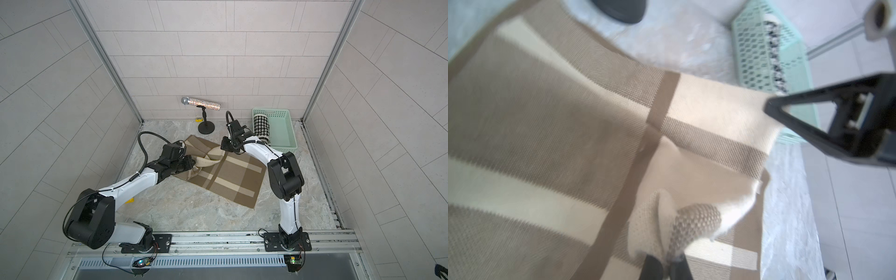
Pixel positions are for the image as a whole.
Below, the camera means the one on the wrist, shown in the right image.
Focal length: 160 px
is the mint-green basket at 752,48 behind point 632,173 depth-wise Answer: Yes
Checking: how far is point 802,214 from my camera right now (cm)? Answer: 47.3 centimeters
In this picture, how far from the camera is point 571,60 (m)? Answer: 0.187 meters
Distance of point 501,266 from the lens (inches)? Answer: 5.5 inches
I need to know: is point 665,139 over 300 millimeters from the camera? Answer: No
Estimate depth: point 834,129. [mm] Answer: 154 millimeters
